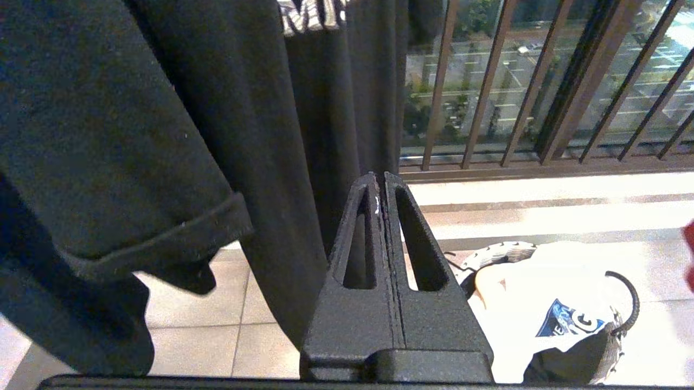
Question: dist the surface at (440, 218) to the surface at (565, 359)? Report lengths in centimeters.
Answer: around 79.8 cm

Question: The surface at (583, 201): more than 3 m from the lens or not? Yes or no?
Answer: no

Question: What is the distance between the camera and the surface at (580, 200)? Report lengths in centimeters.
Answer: around 123.5 cm

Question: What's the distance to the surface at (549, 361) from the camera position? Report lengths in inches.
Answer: around 27.6 in

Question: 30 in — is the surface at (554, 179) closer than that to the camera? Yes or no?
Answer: no

